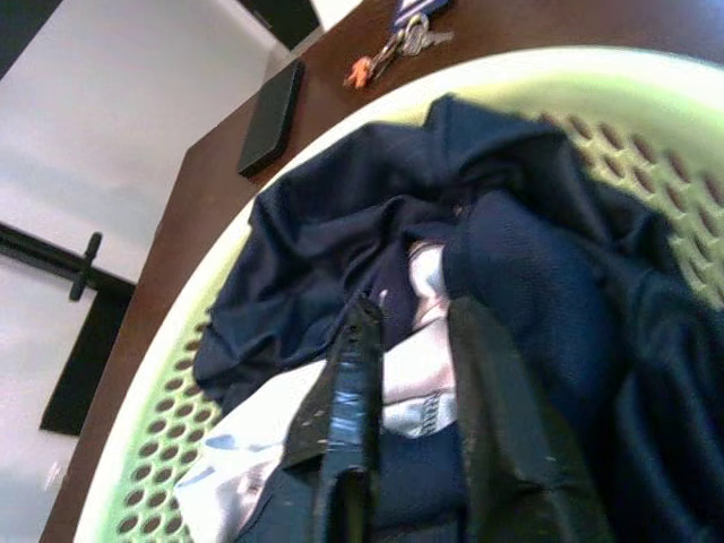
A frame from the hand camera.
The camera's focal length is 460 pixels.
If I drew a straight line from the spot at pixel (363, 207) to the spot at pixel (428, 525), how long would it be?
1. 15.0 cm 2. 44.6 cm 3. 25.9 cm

1.

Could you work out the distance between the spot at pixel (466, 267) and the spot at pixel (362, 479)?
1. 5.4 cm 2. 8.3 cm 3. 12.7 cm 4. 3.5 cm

2.

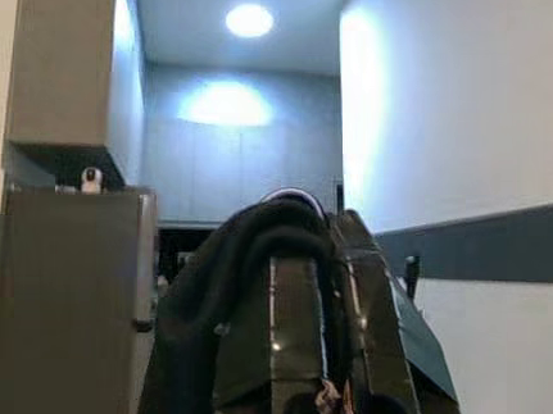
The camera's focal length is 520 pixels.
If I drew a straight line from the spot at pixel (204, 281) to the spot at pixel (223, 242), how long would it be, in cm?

0.7 cm

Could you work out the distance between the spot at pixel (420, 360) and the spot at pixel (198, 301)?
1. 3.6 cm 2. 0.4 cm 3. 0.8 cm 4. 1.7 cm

1.

